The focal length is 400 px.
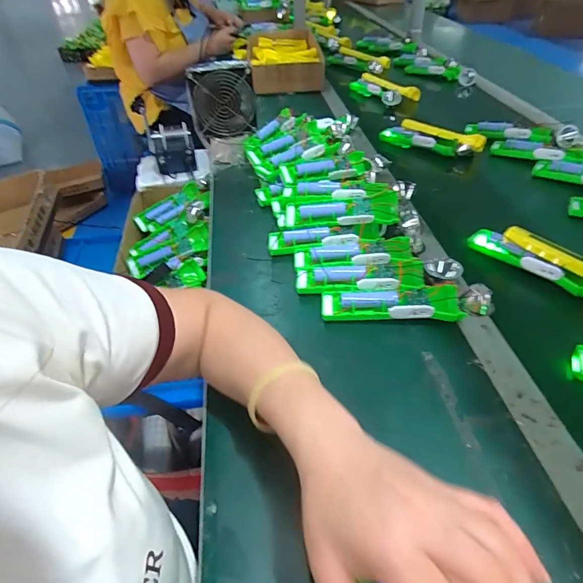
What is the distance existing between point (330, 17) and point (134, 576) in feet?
7.830

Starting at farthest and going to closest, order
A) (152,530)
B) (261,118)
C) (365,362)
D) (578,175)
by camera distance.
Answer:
1. (261,118)
2. (578,175)
3. (365,362)
4. (152,530)

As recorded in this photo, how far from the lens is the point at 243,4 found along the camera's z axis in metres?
1.948

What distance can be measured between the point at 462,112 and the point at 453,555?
1.369 metres

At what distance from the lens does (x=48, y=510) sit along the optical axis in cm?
19.2

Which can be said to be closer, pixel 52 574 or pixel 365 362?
pixel 52 574

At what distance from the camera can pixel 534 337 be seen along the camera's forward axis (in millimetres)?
561

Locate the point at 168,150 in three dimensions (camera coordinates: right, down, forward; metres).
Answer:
(-0.359, -0.410, 1.155)

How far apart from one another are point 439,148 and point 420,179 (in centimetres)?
12.1

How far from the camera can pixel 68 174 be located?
2.117 metres

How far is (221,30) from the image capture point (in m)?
1.515

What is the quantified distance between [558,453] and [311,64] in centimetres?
112.3

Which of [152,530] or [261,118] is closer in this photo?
[152,530]

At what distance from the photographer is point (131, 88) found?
1622 mm

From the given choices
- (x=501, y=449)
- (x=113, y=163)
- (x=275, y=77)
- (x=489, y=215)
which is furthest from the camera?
(x=113, y=163)

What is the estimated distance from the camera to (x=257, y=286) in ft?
1.813

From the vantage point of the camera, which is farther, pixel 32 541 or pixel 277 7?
pixel 277 7

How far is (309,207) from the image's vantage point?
0.596m

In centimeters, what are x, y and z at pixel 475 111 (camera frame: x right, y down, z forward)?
(57.5, -56.1, 123.7)

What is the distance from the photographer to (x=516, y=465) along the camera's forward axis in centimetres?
35.6

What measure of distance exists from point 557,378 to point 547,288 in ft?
0.395

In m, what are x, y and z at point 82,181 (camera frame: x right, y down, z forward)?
(-1.131, -0.596, 2.145)

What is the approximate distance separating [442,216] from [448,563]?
91.4 cm
